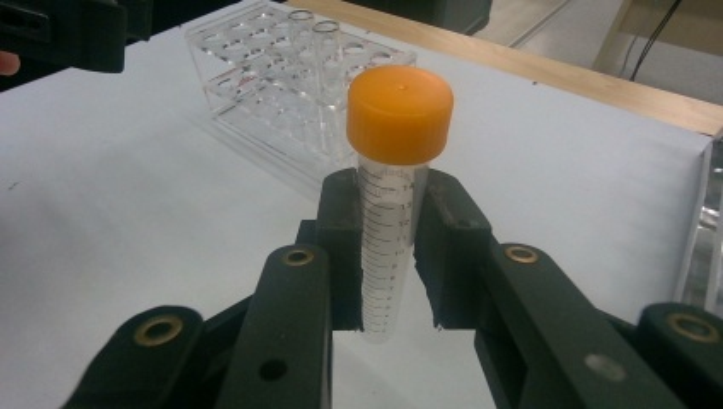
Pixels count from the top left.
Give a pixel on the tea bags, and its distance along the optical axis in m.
not in the image

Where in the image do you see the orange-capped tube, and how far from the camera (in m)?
(x=393, y=161), 0.065 meters

